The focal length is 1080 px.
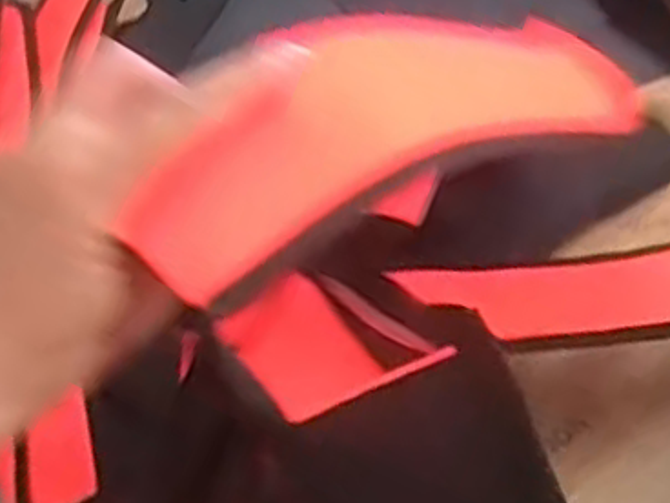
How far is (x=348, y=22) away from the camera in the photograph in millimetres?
400

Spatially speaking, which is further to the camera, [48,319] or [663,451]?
[663,451]

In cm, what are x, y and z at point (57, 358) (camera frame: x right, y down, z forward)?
(-8.2, 3.1, 32.5)

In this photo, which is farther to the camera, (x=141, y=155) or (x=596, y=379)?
(x=596, y=379)

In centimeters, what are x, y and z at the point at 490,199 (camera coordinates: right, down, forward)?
(9.8, -3.3, 67.6)

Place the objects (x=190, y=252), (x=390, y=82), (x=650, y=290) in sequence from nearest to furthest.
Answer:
(x=190, y=252), (x=390, y=82), (x=650, y=290)

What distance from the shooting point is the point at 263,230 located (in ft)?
1.054

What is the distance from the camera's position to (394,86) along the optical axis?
36.8 cm

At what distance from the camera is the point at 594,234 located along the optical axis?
2.441ft

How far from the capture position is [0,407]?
323 mm

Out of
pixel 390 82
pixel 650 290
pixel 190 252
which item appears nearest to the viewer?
pixel 190 252

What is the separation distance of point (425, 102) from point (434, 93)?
0.034 feet

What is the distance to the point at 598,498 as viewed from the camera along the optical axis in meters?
0.628

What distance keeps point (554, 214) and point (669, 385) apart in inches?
5.42

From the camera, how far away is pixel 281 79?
1.136 feet

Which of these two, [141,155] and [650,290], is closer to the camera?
[141,155]

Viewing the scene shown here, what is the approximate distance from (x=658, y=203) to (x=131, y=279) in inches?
20.70

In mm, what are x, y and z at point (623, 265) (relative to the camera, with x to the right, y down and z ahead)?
(169, 8, 629)

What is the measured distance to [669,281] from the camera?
24.36 inches

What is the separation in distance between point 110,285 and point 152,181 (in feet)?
0.108

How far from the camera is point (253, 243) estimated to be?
319 mm

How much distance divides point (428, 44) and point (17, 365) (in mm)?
196

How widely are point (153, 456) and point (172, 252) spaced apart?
14.45 inches
